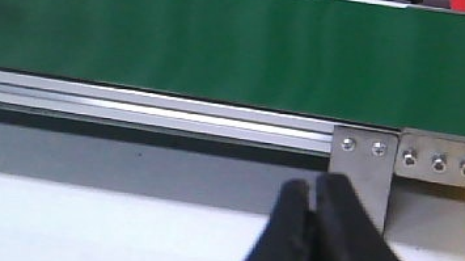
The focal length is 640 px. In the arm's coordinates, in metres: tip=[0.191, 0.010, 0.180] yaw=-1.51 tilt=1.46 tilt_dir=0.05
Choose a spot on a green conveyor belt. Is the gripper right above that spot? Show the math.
Green conveyor belt: at (206, 40)
Where the gripper would land: below the image
Offset right in the image ≈ -0.060 m
Offset up in the image ≈ 0.257 m
Image right, in the arm's axes = (cos(yaw), sin(yaw)) = (cos(-1.51), sin(-1.51)) = (0.061, -0.998)
Image up, in the arm's axes = (-sin(yaw), cos(yaw)) = (0.998, 0.061)
Move = offset right · image right + offset up · image up = -0.060 · (0.061, -0.998) + 0.257 · (0.998, 0.061) = (0.253, 0.076) m
New position = tip + move = (0.191, 0.010) + (0.253, 0.076) = (0.444, 0.086) m
Distance to move = √(0.253² + 0.076²) = 0.264 m
Lined up (within 0.02 m)? 0.264 ≥ 0.02, so no
